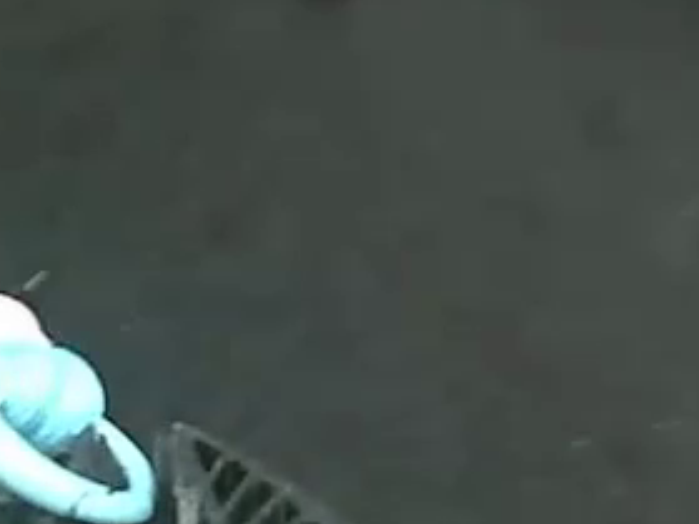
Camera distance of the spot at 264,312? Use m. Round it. The spot at 264,312 sits about 0.23 m away.
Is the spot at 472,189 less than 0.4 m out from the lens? yes
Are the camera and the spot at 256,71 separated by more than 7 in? yes
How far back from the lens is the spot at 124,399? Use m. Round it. The camera is 0.21 m from the spot at 124,399.
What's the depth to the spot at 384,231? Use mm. About 247 mm.
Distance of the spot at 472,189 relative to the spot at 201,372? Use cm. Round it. They're about 8 cm apart.
